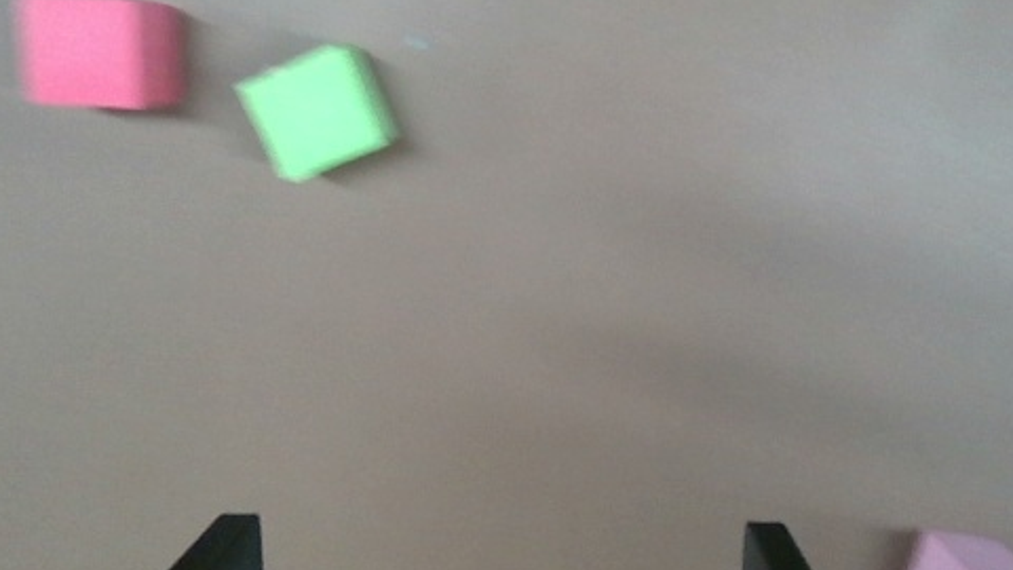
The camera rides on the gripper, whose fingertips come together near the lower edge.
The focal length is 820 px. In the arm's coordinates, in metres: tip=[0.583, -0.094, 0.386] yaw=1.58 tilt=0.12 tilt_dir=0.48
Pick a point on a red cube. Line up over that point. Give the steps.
Red cube: pixel (91, 49)
Where the gripper would land: (507, 234)
Offset right in the picture ≈ -0.230 m
Offset up in the picture ≈ 0.122 m
Picture right, in the arm's axes = (cos(yaw), sin(yaw)) = (cos(1.58), sin(1.58)) = (-0.009, 1.000)
Picture up, in the arm's axes = (-sin(yaw), cos(yaw)) = (-1.000, -0.009)
Move = offset right · picture right + offset up · picture up = -0.230 · (-0.009, 1.000) + 0.122 · (-1.000, -0.009) = (-0.120, -0.231) m
Goal = tip + move = (0.583, -0.094) + (-0.120, -0.231) = (0.463, -0.325) m
Distance to move = √((-0.120)² + (-0.231)²) = 0.260 m
Lined up before the move (within 0.02 m)? 0.260 ≥ 0.02, so no
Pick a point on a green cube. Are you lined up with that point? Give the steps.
Green cube: pixel (317, 108)
Where the gripper would land: (507, 234)
Offset right in the picture ≈ -0.107 m
Offset up in the picture ≈ 0.087 m
Picture right, in the arm's axes = (cos(yaw), sin(yaw)) = (cos(1.58), sin(1.58)) = (-0.009, 1.000)
Picture up, in the arm's axes = (-sin(yaw), cos(yaw)) = (-1.000, -0.009)
Move = offset right · picture right + offset up · picture up = -0.107 · (-0.009, 1.000) + 0.087 · (-1.000, -0.009) = (-0.086, -0.108) m
Goal = tip + move = (0.583, -0.094) + (-0.086, -0.108) = (0.497, -0.202) m
Distance to move = √((-0.086)² + (-0.108)²) = 0.138 m
Lined up (within 0.02 m)? 0.138 ≥ 0.02, so no
